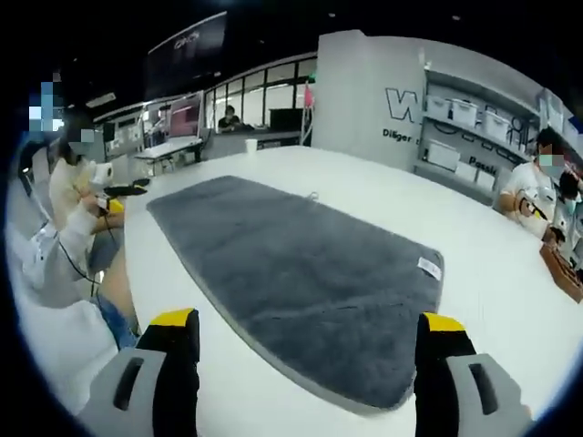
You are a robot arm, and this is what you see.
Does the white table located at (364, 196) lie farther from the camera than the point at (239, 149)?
nope

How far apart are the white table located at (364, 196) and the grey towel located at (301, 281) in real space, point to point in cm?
40 cm

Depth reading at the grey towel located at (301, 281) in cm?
26 cm

